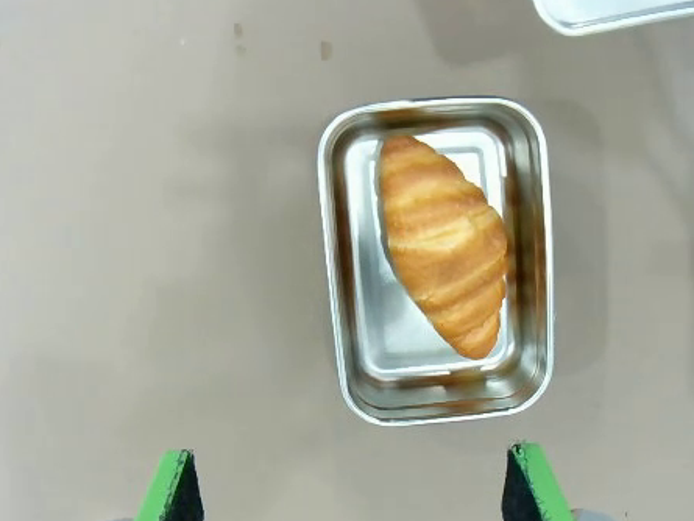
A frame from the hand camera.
Q1. What is the distance between the camera and the point at (658, 462)? Round it.
A1. 39 cm

Q2. What is the distance between the camera and the point at (629, 334)? Round it.
A2. 37 cm

Q3. What is the distance between the camera and the point at (74, 272)? Round it.
A3. 37 cm

Q4. What is the distance between the camera and the point at (343, 513)? Round it.
A4. 40 cm

Q5. What is the distance between the camera and the point at (523, 158)? Round it.
A5. 34 cm

Q6. What is the distance between the camera and the point at (588, 251)? Round it.
A6. 36 cm

